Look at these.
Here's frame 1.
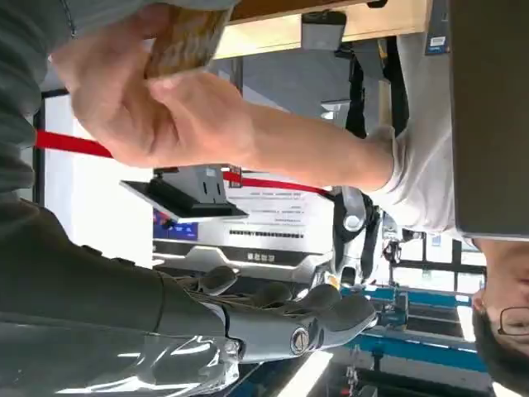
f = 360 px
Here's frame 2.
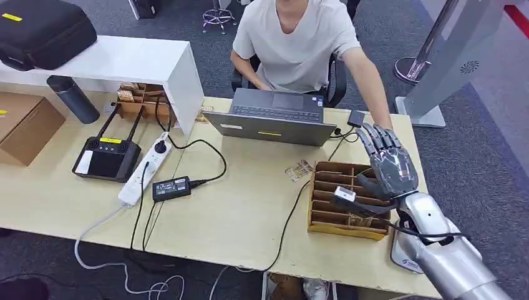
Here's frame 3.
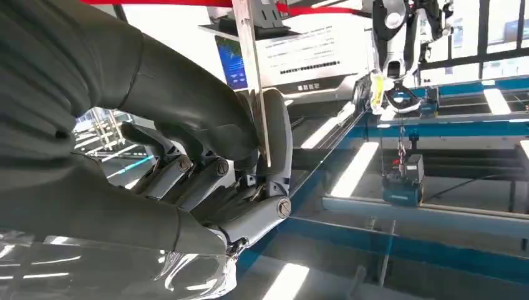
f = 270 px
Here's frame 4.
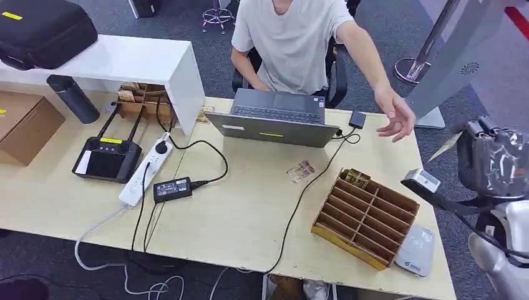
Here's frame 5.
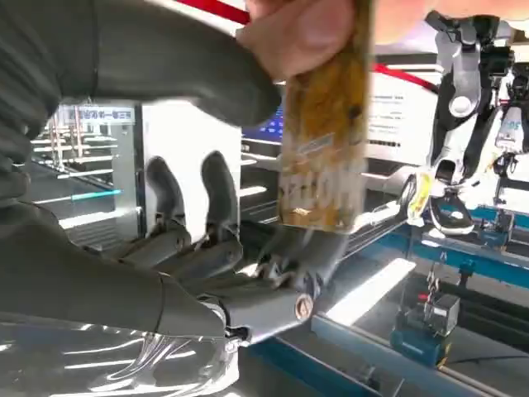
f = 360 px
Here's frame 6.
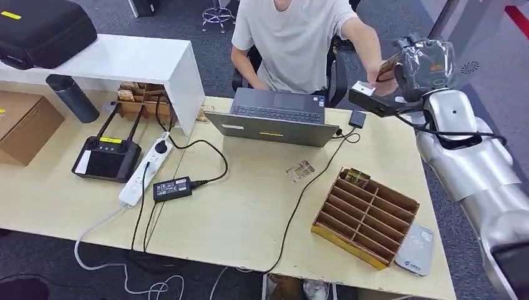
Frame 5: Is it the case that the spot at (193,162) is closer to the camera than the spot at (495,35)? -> No.
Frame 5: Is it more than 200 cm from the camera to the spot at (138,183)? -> Yes.
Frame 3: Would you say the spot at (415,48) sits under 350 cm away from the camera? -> Yes.
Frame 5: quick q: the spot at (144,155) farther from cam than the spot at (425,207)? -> Yes.
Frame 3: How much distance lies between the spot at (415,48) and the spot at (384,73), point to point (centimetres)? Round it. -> Close to 24 cm.
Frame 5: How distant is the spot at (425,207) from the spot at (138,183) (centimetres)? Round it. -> 297 cm or so.
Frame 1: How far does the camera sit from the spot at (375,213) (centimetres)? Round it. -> Depth: 199 cm.
